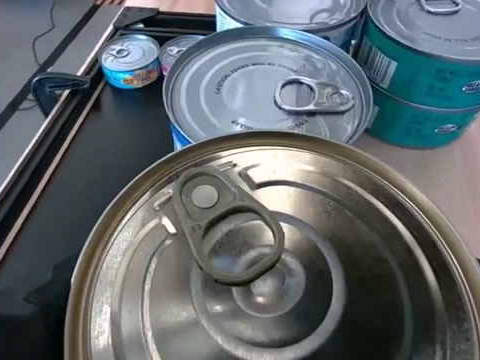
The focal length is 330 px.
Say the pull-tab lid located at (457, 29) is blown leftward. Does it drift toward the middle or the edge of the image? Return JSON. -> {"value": "the middle"}
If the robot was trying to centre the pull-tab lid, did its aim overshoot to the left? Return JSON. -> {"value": "yes"}
